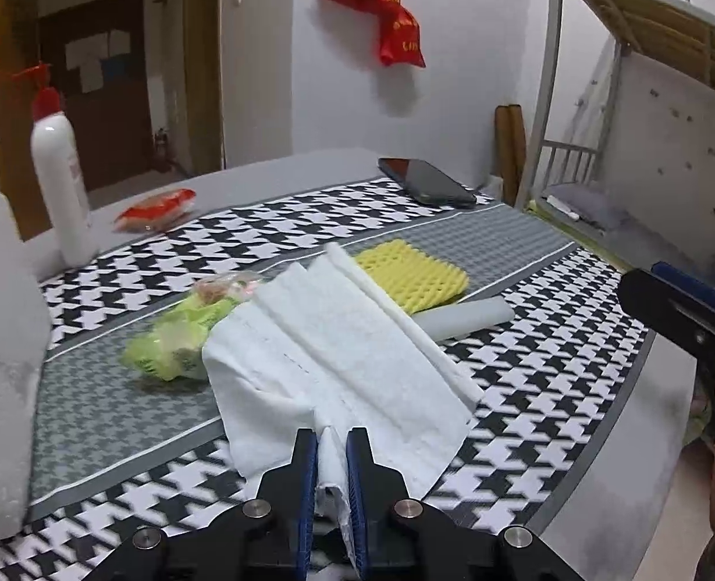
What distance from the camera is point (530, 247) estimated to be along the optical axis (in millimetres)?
337

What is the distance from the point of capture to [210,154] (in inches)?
97.01

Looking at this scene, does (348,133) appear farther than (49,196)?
Yes

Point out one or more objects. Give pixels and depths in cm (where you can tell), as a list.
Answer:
- green net bag (171, 344)
- white foam roll (473, 314): 21.8 cm
- folded white cloth (340, 349): 14.0 cm
- houndstooth table cover (532, 407): 17.1 cm

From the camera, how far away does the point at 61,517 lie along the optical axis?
0.093 m

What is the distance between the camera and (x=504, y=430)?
158 millimetres

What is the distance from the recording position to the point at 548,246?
0.348 m

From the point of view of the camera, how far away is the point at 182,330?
0.518ft

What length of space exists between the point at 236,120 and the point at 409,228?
1.674 m

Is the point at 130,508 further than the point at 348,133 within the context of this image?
No

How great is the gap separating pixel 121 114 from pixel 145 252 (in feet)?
11.767

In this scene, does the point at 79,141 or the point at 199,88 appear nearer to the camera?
the point at 199,88

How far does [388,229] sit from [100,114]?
3680mm

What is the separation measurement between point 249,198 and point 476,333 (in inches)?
11.13

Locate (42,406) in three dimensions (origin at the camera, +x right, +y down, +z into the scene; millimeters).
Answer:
(-181, 59, 138)

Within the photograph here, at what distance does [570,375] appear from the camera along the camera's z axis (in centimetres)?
19.4

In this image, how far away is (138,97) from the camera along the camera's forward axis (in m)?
2.662

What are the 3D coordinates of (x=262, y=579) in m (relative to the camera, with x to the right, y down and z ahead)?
(-0.019, 0.058, 0.053)
